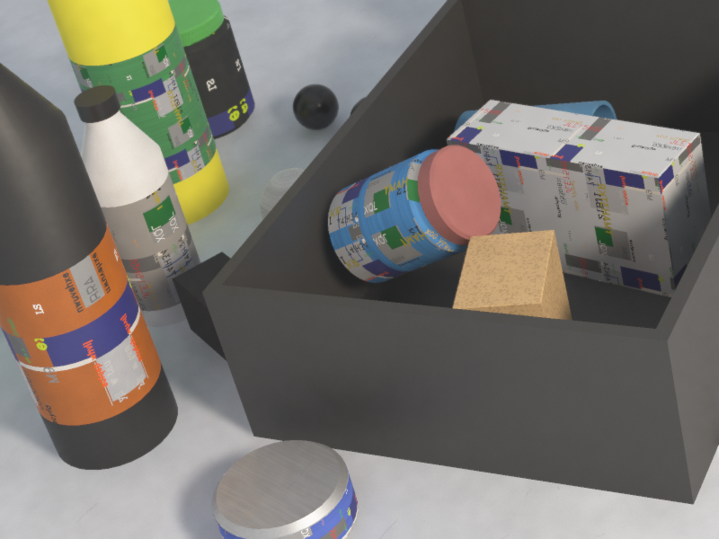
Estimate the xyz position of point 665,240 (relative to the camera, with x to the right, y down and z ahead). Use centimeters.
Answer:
(20.0, -1.9, 103.9)

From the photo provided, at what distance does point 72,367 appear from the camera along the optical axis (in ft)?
3.337

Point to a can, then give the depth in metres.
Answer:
[286,494], 0.947 metres

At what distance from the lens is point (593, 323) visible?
872 millimetres

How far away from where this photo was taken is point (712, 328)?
3.003ft

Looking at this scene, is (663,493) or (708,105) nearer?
(663,493)

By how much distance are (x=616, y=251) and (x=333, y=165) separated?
0.203 m

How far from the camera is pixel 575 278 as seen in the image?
111.2cm

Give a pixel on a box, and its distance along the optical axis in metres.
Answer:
[597,189], 1.052 metres

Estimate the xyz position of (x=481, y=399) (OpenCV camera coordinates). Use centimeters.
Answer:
(7.2, 7.6, 93.7)

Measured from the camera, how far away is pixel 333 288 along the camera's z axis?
111.6 cm

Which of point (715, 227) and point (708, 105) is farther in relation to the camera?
point (708, 105)

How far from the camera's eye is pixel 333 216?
1.080 m

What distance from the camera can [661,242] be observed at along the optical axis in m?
1.043

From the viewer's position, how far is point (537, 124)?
110.1 cm

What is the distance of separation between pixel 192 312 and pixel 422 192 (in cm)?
21.9

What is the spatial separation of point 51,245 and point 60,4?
29.7cm

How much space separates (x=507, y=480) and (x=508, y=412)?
5.3 centimetres

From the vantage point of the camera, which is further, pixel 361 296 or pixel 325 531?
pixel 361 296
